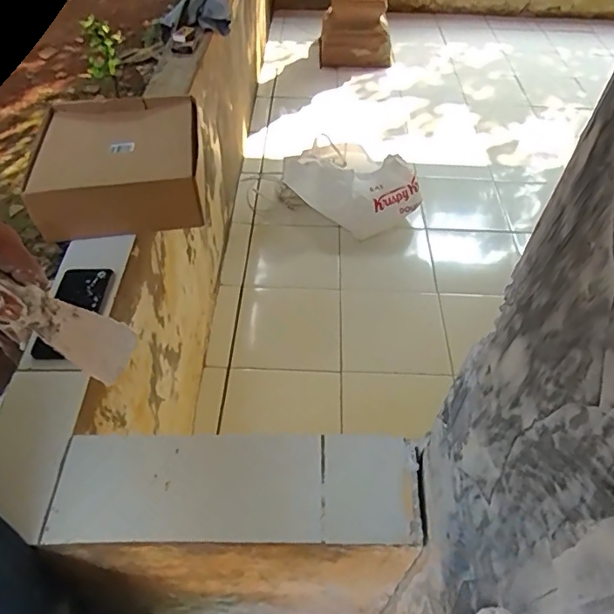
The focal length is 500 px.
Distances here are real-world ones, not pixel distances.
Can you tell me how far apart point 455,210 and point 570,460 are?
2402 millimetres

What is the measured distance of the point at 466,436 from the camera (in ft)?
1.394

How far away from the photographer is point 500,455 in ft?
1.161

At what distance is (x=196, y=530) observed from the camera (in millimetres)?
528

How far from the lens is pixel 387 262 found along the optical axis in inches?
64.81

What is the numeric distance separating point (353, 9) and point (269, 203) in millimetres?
1322

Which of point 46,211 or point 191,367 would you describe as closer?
point 46,211

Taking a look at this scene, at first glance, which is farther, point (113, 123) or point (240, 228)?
point (240, 228)

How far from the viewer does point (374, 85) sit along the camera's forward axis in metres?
2.430

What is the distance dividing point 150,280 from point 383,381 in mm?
706

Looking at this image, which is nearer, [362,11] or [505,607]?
[505,607]

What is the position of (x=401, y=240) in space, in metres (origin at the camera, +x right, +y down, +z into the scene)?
(0.325, -0.229, 1.700)

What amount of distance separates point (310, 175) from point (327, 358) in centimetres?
63.2

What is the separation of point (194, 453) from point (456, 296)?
1.138 metres

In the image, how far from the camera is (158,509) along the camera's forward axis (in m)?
0.539

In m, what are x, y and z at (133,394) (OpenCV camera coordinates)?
(-0.273, 0.138, 0.778)

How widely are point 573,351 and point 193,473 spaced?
44.1cm

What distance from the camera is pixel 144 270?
843mm

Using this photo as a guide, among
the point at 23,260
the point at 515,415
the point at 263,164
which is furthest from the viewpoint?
the point at 263,164

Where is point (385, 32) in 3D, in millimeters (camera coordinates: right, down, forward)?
(409, -1422, 2567)

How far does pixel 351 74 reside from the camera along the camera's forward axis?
2492 mm

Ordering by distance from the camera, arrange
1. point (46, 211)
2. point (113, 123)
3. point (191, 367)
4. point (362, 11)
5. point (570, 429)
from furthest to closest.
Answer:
1. point (362, 11)
2. point (191, 367)
3. point (113, 123)
4. point (46, 211)
5. point (570, 429)

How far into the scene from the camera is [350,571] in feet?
2.005
